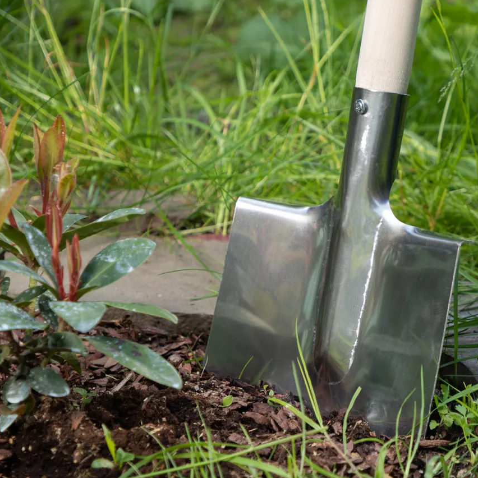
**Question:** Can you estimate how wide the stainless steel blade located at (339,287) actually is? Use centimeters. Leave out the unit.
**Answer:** 20.4

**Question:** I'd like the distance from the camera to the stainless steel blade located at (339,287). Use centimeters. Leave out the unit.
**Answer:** 95.8

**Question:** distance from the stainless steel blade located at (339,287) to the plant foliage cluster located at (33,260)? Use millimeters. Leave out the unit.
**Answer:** 278

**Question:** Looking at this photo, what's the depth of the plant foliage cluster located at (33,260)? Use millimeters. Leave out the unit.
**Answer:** 893

